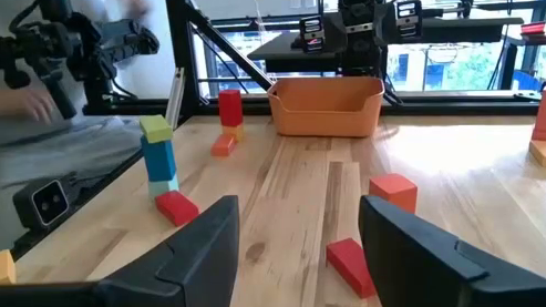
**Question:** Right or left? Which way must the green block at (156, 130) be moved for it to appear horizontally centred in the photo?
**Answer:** Right

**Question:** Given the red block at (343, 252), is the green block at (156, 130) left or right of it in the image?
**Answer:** Left

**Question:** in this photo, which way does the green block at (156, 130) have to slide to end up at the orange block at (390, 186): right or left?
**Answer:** Right

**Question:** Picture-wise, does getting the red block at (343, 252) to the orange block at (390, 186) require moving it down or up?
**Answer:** Up

